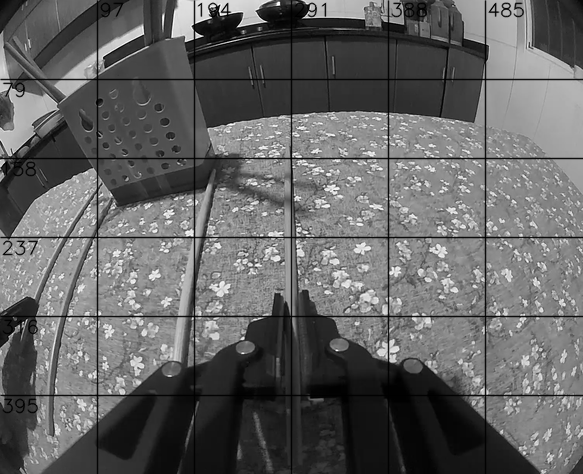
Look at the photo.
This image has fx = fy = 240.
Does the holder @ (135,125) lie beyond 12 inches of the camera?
No.
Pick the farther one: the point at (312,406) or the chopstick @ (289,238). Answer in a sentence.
Between the point at (312,406) and the chopstick @ (289,238), the more distant from the lens is the chopstick @ (289,238).
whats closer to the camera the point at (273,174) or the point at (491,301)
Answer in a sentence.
The point at (273,174) and the point at (491,301) differ in depth, and the closer of them is the point at (491,301).
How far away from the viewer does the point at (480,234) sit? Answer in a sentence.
The distance between the lens and the point at (480,234) is 5.7 inches.
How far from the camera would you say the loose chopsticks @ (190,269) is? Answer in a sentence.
Measured from the camera, the loose chopsticks @ (190,269) is 5.8 inches away.
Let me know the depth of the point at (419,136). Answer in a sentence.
Along the camera's viewing axis, the point at (419,136) is 10.1 inches out.
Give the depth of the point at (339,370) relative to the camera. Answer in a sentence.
Measured from the camera, the point at (339,370) is 2.8 inches away.
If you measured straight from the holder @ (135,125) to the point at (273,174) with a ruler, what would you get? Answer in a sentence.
The estimated distance from the point at (273,174) to the holder @ (135,125) is 5.4 inches.
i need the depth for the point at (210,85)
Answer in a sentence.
The camera sees the point at (210,85) at a depth of 40.8 inches.
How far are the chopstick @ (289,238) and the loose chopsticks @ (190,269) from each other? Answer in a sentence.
Taking depth into account, the chopstick @ (289,238) and the loose chopsticks @ (190,269) are 2.7 inches apart.
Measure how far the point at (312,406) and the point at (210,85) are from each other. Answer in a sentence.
The segment joining the point at (312,406) and the point at (210,85) has a length of 53.9 inches.
